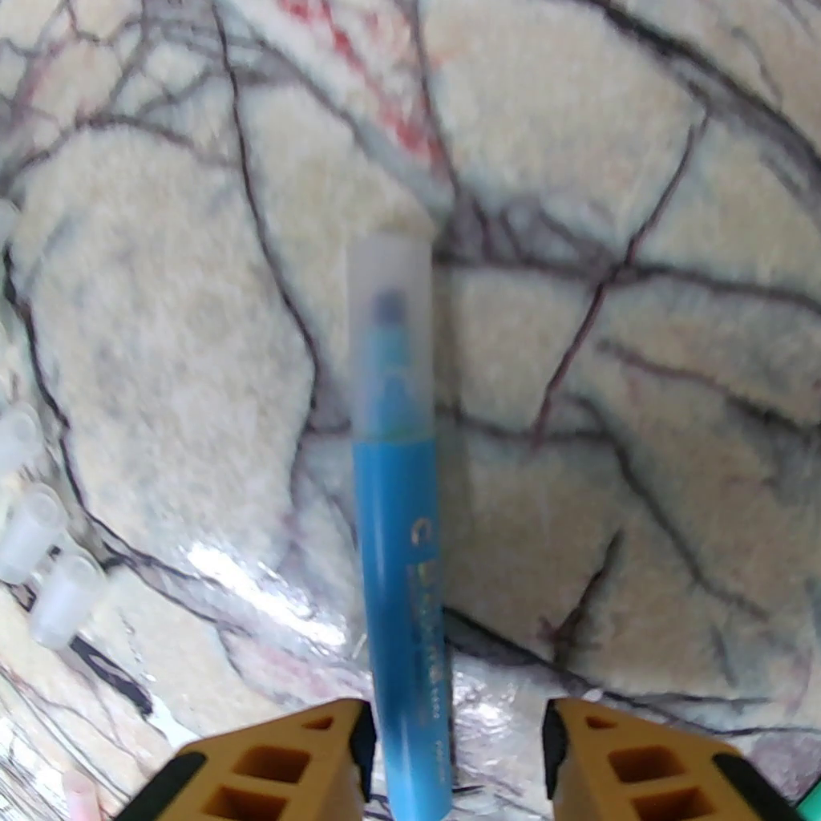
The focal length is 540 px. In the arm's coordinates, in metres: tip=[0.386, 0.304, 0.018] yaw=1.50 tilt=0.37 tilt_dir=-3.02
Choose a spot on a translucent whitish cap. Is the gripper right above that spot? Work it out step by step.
Translucent whitish cap: pixel (73, 585)
Spot straight below the gripper: (478, 641)
Error right in the picture: about -0.105 m
Error up in the picture: about 0.003 m
Picture right, in the arm's axes = (cos(yaw), sin(yaw)) = (cos(1.50), sin(1.50)) = (0.071, 0.997)
Picture up, in the arm's axes = (-sin(yaw), cos(yaw)) = (-0.997, 0.071)
Move = error right * picture right + error up * picture up = -0.105 * (0.071, 0.997) + 0.003 * (-0.997, 0.071) = (-0.010, -0.104) m
New position = tip + move = (0.386, 0.304) + (-0.010, -0.104) = (0.376, 0.200) m
Length of the move = sqrt((-0.010)^2 + (-0.104)^2) = 0.104 m
Lined up (within 0.02 m)? 0.104 >= 0.02, so no
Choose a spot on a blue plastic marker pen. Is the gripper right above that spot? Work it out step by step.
Blue plastic marker pen: pixel (390, 266)
Spot straight below the gripper: (478, 641)
Error right in the picture: about -0.016 m
Error up in the picture: about 0.075 m
Picture right, in the arm's axes = (cos(yaw), sin(yaw)) = (cos(1.50), sin(1.50)) = (0.071, 0.997)
Picture up, in the arm's axes = (-sin(yaw), cos(yaw)) = (-0.997, 0.071)
Move = error right * picture right + error up * picture up = -0.016 * (0.071, 0.997) + 0.075 * (-0.997, 0.071) = (-0.076, -0.011) m
New position = tip + move = (0.386, 0.304) + (-0.076, -0.011) = (0.310, 0.293) m
Length of the move = sqrt((-0.076)^2 + (-0.011)^2) = 0.077 m
Lined up (within 0.02 m)? 0.077 >= 0.02, so no
